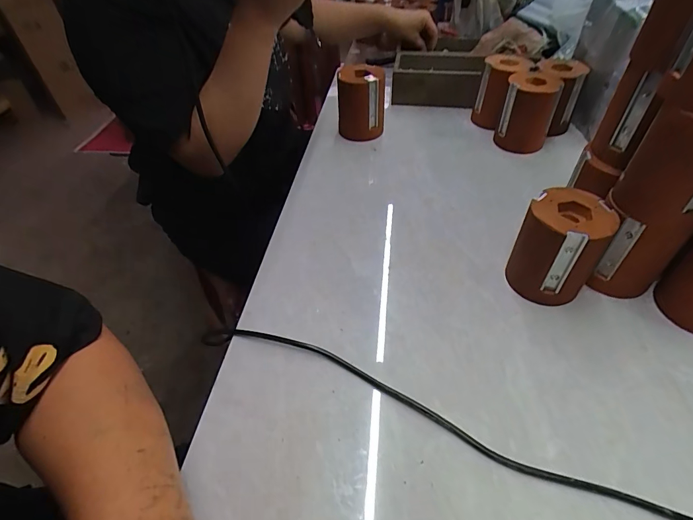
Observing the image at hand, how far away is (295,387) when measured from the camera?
1.198 ft

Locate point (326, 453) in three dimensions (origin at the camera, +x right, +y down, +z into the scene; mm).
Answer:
(-16, 161, 326)

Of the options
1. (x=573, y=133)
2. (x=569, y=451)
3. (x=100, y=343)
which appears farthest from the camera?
(x=573, y=133)

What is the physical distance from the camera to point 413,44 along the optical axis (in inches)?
30.46

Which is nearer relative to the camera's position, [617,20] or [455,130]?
[617,20]

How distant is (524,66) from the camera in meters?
0.611

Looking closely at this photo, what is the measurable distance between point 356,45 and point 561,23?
0.439 m

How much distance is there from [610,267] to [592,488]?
218mm

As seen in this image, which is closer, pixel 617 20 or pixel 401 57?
pixel 617 20

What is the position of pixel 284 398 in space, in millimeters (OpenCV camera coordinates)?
(-57, 127, 358)

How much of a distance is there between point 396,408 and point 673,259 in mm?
310

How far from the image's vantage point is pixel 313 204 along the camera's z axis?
552mm

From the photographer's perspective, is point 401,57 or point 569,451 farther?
point 401,57

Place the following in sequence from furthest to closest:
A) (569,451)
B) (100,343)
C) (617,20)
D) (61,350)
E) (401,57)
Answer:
(401,57) > (617,20) > (569,451) > (100,343) > (61,350)

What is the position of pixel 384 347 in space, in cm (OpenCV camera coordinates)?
(3.8, 8.8, 39.2)

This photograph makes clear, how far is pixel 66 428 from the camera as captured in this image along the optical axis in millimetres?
239

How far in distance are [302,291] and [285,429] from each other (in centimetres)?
15.8

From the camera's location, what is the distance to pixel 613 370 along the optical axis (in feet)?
1.213

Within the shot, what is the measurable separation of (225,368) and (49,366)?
0.493ft

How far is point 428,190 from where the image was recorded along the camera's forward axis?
1.840ft

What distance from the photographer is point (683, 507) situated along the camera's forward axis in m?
0.290

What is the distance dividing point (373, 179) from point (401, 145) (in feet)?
0.325

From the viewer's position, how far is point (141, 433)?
25.0 centimetres
